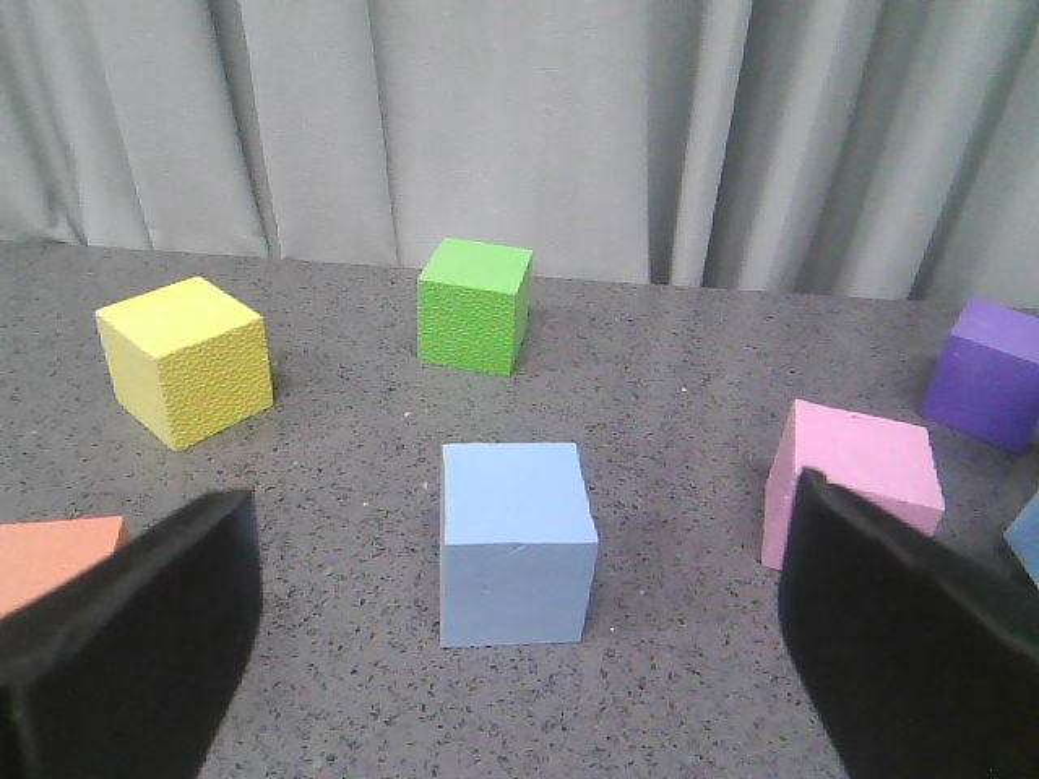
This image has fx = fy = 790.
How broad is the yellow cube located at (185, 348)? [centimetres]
8.8cm

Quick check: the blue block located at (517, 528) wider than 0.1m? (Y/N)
N

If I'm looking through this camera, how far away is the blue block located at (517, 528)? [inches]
12.2in

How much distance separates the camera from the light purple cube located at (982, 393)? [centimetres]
46.9cm

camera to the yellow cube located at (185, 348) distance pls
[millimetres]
398mm

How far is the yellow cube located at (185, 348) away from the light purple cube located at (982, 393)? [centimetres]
44.3cm

